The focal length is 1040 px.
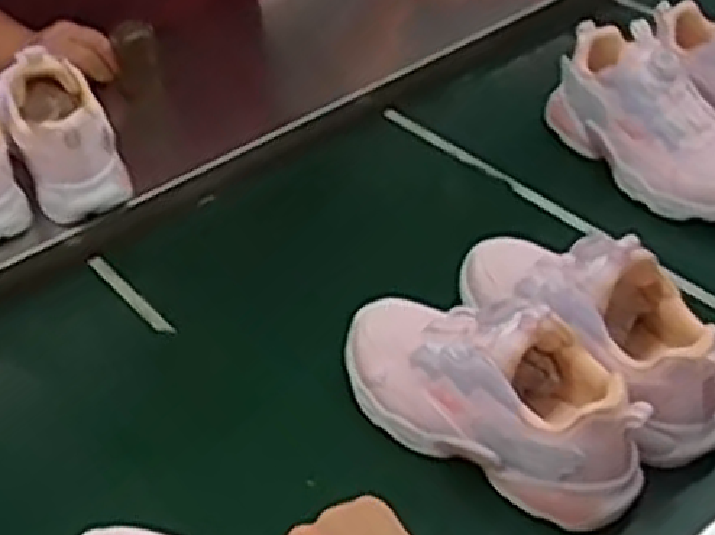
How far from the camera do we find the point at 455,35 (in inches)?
47.15

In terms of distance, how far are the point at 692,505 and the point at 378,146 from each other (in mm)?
443

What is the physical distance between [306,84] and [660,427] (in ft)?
2.655

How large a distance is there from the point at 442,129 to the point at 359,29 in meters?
0.352

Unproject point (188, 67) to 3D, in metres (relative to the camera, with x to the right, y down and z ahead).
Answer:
(-0.163, -0.194, 1.002)

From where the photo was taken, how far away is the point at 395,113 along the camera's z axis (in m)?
0.971

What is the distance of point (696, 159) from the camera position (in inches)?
32.27

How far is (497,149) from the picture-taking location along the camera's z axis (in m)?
0.918

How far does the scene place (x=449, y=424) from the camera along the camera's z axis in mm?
635

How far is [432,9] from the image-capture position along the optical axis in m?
1.193

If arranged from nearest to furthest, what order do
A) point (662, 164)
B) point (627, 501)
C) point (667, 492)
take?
point (627, 501), point (667, 492), point (662, 164)

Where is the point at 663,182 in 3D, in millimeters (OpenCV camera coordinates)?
(242, -67, 833)

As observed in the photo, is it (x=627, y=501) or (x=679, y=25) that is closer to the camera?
(x=627, y=501)

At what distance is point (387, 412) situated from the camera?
2.213 feet

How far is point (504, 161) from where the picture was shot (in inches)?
35.80

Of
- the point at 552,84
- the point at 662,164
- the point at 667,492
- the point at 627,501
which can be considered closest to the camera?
the point at 627,501

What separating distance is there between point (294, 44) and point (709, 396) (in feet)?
2.709

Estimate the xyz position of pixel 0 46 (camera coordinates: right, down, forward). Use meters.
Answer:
(-0.353, -0.219, 1.017)

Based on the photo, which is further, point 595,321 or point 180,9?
point 180,9

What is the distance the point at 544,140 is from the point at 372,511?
548 millimetres

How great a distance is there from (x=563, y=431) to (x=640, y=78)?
37.0 cm

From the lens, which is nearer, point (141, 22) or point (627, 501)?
point (627, 501)

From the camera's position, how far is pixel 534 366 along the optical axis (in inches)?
25.18
